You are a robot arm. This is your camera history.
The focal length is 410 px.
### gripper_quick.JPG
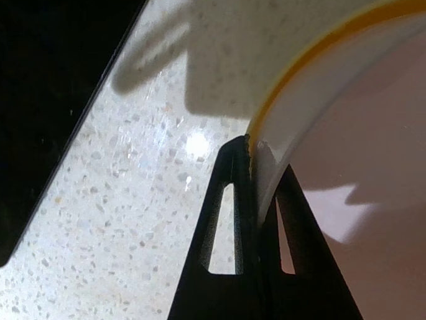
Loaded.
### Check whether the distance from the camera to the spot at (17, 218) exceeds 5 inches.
Yes.

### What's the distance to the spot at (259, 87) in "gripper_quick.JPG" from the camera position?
Around 6.7 inches.

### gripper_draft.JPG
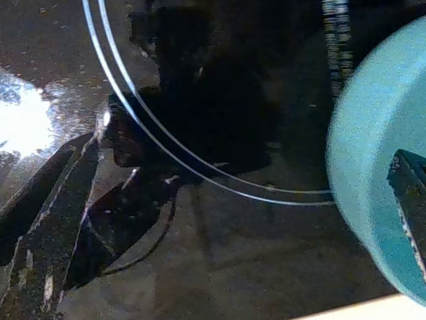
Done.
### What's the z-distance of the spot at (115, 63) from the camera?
Around 6.3 inches.

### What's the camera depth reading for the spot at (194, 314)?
Around 7.9 inches.

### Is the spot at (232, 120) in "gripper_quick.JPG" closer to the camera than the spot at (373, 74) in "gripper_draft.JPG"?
No.

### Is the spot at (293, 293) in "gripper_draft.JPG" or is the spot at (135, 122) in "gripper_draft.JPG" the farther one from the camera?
The spot at (293, 293) in "gripper_draft.JPG".

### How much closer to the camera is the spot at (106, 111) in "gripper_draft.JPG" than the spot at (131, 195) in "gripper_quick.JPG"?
1.2 inches.

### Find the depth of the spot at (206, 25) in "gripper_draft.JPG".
Around 6.2 inches.

